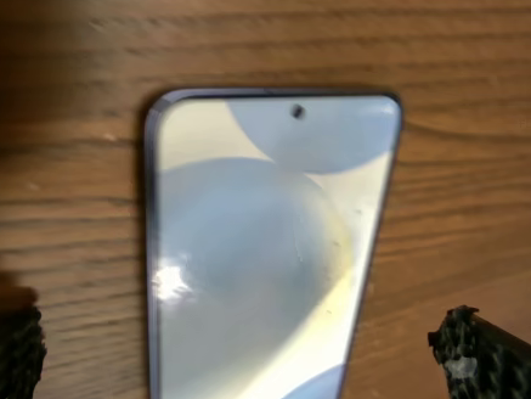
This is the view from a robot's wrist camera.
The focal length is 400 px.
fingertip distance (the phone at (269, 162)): 0.044m
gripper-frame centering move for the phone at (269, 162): right by 0.012m, up by 0.035m
